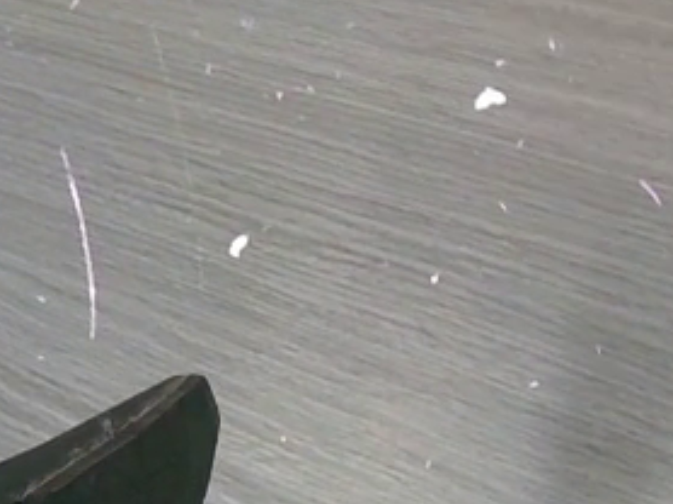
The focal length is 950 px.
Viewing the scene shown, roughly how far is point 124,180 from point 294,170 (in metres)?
0.08

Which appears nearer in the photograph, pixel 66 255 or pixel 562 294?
pixel 562 294

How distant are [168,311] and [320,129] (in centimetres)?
8.9

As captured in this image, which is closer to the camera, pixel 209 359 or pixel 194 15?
pixel 209 359

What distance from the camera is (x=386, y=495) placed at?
31.4 cm

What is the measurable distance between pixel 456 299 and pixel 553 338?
0.04 m

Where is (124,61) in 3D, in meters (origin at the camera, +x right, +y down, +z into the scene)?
(-0.082, -0.075, 0.400)

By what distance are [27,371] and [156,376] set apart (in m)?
0.06

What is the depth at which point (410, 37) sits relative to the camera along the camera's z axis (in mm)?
338

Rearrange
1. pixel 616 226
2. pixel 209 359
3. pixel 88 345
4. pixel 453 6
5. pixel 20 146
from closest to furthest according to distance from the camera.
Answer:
pixel 616 226 → pixel 453 6 → pixel 209 359 → pixel 88 345 → pixel 20 146

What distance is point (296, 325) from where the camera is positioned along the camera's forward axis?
1.121ft

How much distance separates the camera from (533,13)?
1.039ft

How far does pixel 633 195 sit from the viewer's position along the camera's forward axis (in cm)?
29.0

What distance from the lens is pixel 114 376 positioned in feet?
1.24

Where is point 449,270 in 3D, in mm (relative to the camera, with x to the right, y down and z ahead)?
(38, 6, 317)

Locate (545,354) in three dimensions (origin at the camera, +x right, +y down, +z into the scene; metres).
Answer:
(0.066, 0.033, 0.295)

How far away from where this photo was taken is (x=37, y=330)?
1.310 feet

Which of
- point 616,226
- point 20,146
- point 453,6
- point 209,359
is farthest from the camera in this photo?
point 20,146

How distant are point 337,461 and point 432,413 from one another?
0.04 meters

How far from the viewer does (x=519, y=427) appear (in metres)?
0.30

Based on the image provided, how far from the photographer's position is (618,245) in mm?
289

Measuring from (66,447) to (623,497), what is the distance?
0.665ft
